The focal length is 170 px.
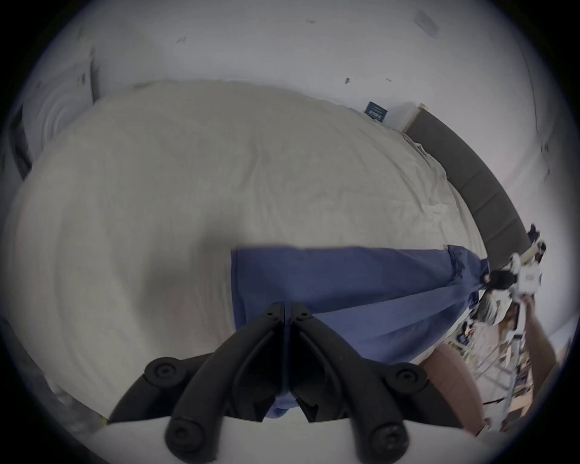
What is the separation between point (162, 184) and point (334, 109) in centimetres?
81.2

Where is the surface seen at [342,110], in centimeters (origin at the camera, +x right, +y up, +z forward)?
(26.7, 63.2, 71.3)

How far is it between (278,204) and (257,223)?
4.5 cm

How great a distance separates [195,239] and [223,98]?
0.511 metres

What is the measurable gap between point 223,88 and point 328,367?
0.796 m

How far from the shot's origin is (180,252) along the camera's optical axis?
15.9 cm

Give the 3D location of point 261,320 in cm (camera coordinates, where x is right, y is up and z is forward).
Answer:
(-1.6, -4.8, 8.5)

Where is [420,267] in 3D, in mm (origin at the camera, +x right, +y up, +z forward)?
(236, -63, 251)

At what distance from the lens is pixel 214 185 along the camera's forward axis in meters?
0.218

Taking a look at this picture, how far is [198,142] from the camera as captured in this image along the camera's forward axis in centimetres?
25.6

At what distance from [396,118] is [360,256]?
4.464 ft

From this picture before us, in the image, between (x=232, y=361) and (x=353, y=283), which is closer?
(x=232, y=361)

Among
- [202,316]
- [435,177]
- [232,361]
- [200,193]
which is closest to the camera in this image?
[232,361]

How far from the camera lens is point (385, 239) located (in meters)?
0.274

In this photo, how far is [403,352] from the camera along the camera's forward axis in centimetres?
16.8

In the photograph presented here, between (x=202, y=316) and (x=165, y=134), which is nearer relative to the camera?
(x=202, y=316)

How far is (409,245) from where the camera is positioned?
0.293 meters

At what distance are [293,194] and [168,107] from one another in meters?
0.454

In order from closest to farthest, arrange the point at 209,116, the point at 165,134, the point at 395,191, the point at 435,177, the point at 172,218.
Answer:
the point at 172,218 → the point at 165,134 → the point at 209,116 → the point at 395,191 → the point at 435,177

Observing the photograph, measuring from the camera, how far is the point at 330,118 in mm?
536

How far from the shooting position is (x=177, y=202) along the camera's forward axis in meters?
0.187

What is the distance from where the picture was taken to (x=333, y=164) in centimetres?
34.3

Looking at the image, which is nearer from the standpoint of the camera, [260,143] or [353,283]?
[353,283]
